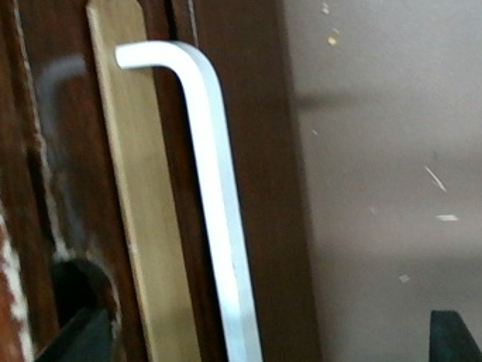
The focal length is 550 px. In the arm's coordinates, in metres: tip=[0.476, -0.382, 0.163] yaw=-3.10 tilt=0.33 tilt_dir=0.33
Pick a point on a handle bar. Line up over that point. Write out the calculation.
Handle bar: pixel (219, 237)
Spot straight below the gripper: (378, 170)
Error right in the image ≈ -0.023 m
Error up in the image ≈ 0.019 m (as if seen from straight overhead; perspective puts the point's pixel below the landing spot)
Image right, in the arm's axes = (cos(yaw), sin(yaw)) = (cos(-3.10), sin(-3.10)) = (-0.999, -0.042)
Image up, in the arm's axes = (-sin(yaw), cos(yaw)) = (0.042, -0.999)
Move = error right * image right + error up * image up = -0.023 * (-0.999, -0.042) + 0.019 * (0.042, -0.999) = (0.024, -0.018) m
Goal = tip + move = (0.476, -0.382) + (0.024, -0.018) = (0.500, -0.400) m
Distance to move = sqrt(0.024^2 + (-0.018)^2) = 0.030 m
Lined up before moving (within 0.02 m)? 0.030 >= 0.02, so no
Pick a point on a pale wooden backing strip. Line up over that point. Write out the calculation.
Pale wooden backing strip: pixel (138, 223)
Spot straight below the gripper: (378, 170)
Error right in the image ≈ -0.050 m
Error up in the image ≈ 0.023 m (as if seen from straight overhead; perspective puts the point's pixel below the landing spot)
Image right, in the arm's axes = (cos(yaw), sin(yaw)) = (cos(-3.10), sin(-3.10)) = (-0.999, -0.042)
Image up, in the arm's axes = (-sin(yaw), cos(yaw)) = (0.042, -0.999)
Move = error right * image right + error up * image up = -0.050 * (-0.999, -0.042) + 0.023 * (0.042, -0.999) = (0.051, -0.021) m
Goal = tip + move = (0.476, -0.382) + (0.051, -0.021) = (0.527, -0.403) m
Distance to move = sqrt(0.051^2 + (-0.021)^2) = 0.055 m
Lined up before moving (within 0.02 m)? 0.055 >= 0.02, so no
